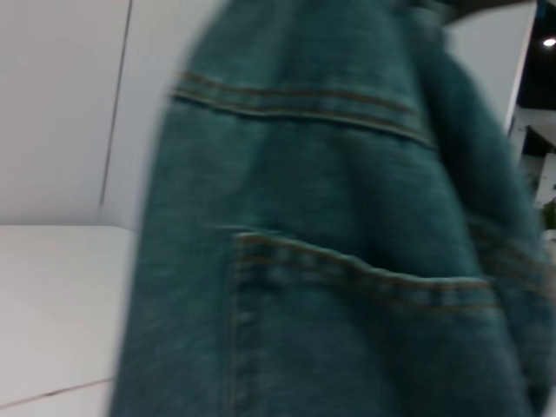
Operator: Give me the depth of the point at (95, 281). Measure in centimeters. Number only.
Robot: 66.7
Operator: what is the distance from camera to the point at (125, 72) minus the distance to the point at (117, 278)
Measure in centimeters. Number only.
Robot: 30.2
Operator: Give the depth of the point at (59, 16) relative to the camera. Measure in centimeters. Number only.
Robot: 91.1
Operator: Depth of the point at (78, 149) from the viewer in centimeters? Number only.
Robot: 99.1
Operator: what depth is the point at (120, 133) at
Measure in centimeters. Number only.
Robot: 101.9
